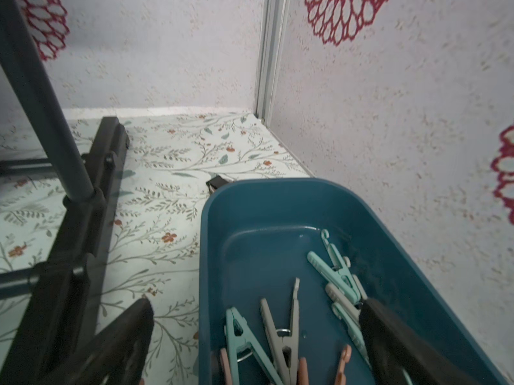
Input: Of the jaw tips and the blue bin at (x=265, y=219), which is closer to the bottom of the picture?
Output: The jaw tips.
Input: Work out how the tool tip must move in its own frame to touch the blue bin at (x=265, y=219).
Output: Right 0.7 cm, down 5.6 cm and forward 15.1 cm.
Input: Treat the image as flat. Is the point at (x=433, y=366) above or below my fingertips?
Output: Below.
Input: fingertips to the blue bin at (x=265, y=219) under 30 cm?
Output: Yes.
